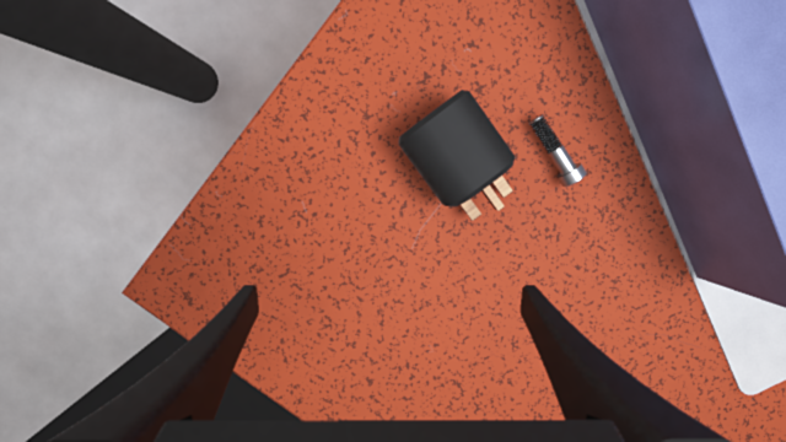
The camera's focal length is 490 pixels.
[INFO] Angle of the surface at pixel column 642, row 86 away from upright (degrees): 0
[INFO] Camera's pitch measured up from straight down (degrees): 7
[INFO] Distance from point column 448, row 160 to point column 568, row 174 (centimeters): 8
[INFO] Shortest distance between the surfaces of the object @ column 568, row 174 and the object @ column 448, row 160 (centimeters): 2
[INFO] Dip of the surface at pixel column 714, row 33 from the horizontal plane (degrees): 0
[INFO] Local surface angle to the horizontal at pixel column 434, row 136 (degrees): 7
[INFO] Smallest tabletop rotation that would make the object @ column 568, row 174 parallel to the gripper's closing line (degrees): 55
